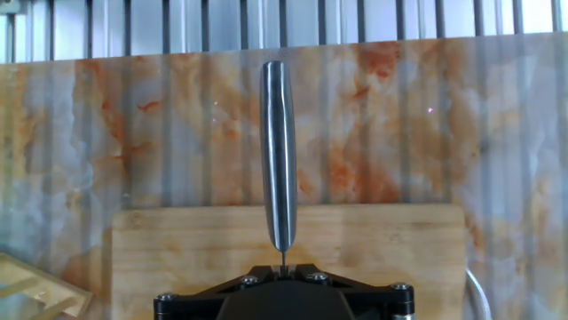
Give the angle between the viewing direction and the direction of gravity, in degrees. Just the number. 4
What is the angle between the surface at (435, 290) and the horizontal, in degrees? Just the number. 0
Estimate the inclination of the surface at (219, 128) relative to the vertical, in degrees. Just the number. 90
